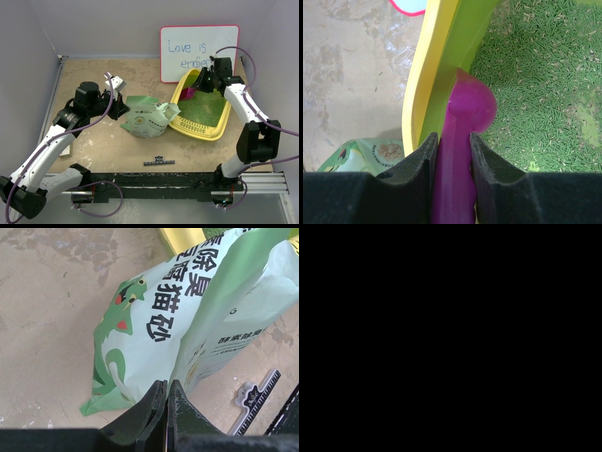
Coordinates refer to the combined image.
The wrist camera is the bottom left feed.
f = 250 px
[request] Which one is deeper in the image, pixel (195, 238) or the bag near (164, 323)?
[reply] pixel (195, 238)
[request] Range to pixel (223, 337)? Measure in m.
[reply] roughly 0.226m
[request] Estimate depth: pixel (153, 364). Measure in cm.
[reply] roughly 23.3cm
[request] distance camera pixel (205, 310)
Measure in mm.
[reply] roughly 131mm
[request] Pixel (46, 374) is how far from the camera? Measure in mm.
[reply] roughly 376mm
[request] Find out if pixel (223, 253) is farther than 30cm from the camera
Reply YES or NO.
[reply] NO
